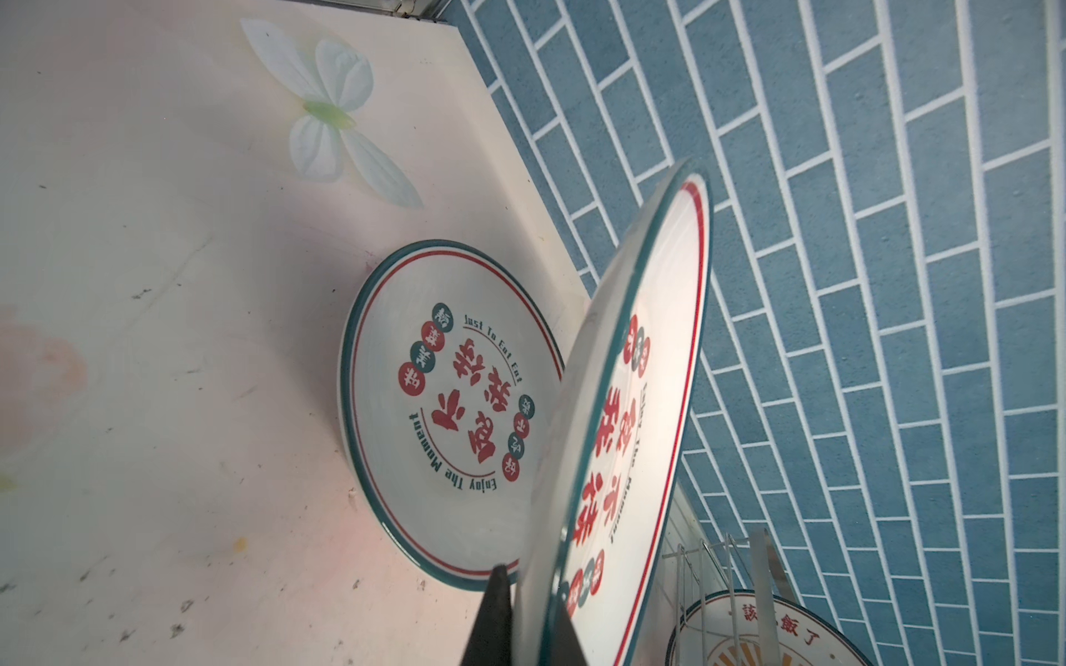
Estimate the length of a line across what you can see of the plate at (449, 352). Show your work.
Physical size ≈ 18.4 cm
Opposite edges: (407, 555), (476, 250)
Size in pixels = √((476 - 407)² + (555 - 250)²) = 313 px
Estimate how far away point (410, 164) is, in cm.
26.7
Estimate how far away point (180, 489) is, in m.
0.13
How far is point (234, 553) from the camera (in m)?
0.14
